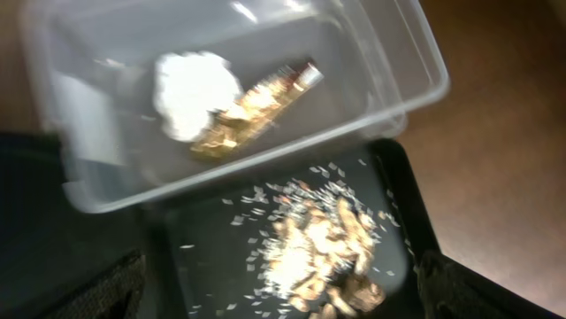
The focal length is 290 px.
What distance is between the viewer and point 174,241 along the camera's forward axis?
307 mm

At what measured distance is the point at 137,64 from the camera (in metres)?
0.330

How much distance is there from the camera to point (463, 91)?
0.358 m

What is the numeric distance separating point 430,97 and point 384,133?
98 millimetres

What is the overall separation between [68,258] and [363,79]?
1.250 feet

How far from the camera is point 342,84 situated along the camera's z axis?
0.344 meters

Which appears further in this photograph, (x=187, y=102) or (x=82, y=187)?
(x=187, y=102)

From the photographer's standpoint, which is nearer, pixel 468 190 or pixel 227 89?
pixel 227 89

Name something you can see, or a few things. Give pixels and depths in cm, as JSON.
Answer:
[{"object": "white napkin", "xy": [195, 89], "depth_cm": 28.5}, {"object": "food scraps", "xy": [323, 252], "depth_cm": 30.4}]

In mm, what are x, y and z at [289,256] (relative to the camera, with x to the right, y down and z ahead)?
(10, 103, 305)

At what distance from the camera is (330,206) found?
12.57 inches

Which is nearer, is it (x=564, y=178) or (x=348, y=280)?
(x=348, y=280)

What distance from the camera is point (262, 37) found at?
0.349 meters

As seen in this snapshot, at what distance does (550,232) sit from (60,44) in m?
0.547

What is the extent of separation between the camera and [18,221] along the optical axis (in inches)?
11.68

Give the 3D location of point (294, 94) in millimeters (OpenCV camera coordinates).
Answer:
(15, -72, 321)

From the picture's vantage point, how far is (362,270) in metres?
0.309

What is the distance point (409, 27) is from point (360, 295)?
10.31 inches
